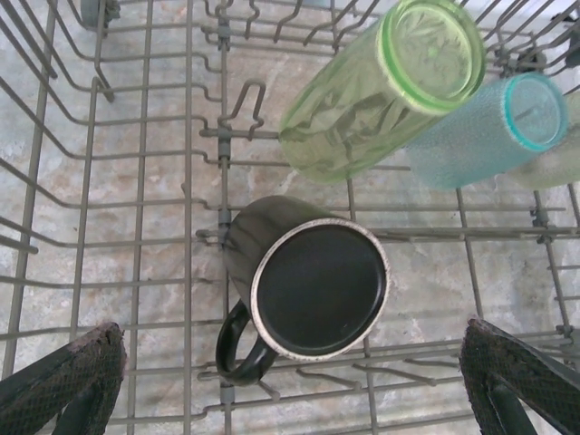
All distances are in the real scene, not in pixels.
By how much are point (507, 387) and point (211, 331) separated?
0.807ft

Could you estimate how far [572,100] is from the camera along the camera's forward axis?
28.4cm

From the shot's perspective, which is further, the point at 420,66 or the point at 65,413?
the point at 420,66

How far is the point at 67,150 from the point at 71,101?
49 millimetres

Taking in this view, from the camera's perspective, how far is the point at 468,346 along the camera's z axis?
9.3 centimetres

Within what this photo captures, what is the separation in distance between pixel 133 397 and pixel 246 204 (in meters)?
0.176

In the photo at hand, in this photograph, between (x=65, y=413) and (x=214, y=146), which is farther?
(x=214, y=146)

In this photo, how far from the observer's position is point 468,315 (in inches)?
13.41

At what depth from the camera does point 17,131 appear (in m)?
0.299

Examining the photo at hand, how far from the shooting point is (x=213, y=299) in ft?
0.971

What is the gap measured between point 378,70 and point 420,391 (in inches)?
10.78

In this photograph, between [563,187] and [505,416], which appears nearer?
[505,416]

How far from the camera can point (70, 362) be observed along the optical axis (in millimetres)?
73

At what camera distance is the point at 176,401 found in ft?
0.887

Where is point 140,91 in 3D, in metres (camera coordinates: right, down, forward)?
(-0.140, -0.120, 0.332)

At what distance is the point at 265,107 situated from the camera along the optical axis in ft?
1.166

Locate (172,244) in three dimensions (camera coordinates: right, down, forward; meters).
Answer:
(-0.099, 0.021, 0.301)

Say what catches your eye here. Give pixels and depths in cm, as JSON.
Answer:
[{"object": "black mug", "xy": [308, 289], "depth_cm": 18.7}, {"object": "teal cup", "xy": [490, 128], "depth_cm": 24.1}, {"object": "green cup", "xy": [380, 90], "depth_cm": 18.0}]
